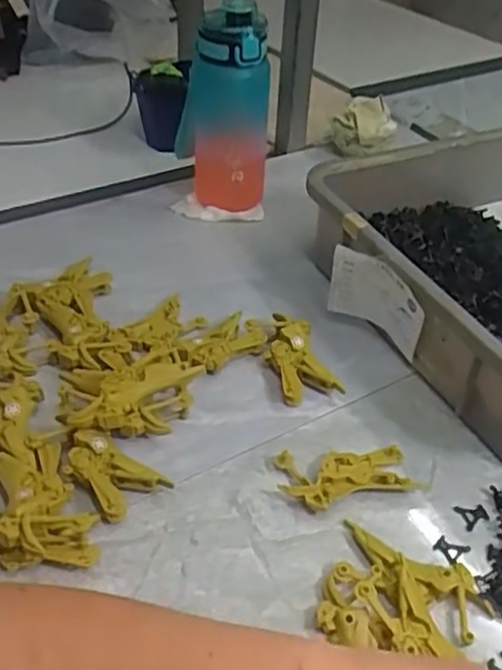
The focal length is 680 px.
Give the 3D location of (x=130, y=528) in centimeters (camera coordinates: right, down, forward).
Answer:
(-8.3, 13.3, 46.8)

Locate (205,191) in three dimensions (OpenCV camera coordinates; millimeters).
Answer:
(-53, -168, 802)

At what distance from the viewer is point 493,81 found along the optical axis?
112.6 centimetres

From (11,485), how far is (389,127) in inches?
26.19

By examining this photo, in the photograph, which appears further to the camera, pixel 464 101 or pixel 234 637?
pixel 464 101

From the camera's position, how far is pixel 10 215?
0.793 m

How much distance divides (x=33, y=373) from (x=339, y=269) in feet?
0.904

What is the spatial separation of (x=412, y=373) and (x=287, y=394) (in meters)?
0.121

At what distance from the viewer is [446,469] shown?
0.517 m

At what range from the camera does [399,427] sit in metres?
0.552

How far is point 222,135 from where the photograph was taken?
77.2 cm

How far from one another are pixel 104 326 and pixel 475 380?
1.048ft

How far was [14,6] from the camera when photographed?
1295 mm

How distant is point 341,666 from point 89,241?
2.054ft

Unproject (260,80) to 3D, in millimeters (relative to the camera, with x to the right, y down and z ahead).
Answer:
(9, -259, 697)

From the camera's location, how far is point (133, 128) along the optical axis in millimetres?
985

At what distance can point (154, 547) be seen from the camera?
45.9 centimetres

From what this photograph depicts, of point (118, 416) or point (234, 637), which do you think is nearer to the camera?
point (234, 637)

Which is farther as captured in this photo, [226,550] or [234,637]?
[226,550]

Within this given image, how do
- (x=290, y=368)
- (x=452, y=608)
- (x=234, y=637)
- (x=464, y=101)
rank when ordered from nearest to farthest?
(x=234, y=637) → (x=452, y=608) → (x=290, y=368) → (x=464, y=101)

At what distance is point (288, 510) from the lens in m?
0.485

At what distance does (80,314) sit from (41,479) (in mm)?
187

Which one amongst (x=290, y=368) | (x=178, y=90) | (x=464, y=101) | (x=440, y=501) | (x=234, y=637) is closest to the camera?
(x=234, y=637)
